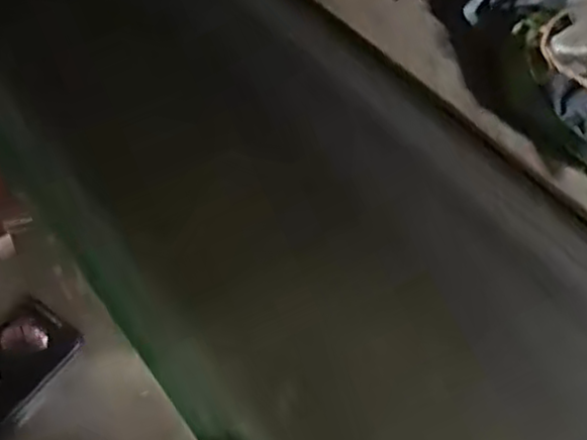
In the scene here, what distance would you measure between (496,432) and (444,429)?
0.04 metres

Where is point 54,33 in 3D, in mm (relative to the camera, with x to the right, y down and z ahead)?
(-469, -366, 1358)

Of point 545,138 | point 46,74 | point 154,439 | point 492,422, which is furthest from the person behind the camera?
point 46,74

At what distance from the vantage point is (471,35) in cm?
92.2

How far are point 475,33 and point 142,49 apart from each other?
82.9 centimetres

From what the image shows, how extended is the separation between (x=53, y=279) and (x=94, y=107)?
97.1 cm

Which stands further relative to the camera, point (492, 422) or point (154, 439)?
point (492, 422)

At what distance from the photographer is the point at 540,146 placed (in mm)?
854

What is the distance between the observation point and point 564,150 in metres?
0.83

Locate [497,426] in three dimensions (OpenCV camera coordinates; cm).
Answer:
(17.9, 18.3, 67.8)

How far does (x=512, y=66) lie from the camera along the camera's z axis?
2.791 ft

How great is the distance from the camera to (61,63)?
4.749 feet

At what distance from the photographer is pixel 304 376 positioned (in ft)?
2.26

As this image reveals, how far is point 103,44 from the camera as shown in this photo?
4.735 feet

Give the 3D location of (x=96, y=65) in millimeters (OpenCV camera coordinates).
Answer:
(-420, -331, 1492)

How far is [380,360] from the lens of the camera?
27.33 inches

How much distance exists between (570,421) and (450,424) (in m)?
0.10

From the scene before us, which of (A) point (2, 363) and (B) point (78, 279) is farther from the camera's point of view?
(B) point (78, 279)

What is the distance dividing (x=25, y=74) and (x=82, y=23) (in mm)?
170

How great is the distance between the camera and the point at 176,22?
149.7 cm

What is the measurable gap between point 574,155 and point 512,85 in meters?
0.10

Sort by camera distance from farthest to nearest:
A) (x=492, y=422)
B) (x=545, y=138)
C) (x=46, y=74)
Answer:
(x=46, y=74), (x=545, y=138), (x=492, y=422)
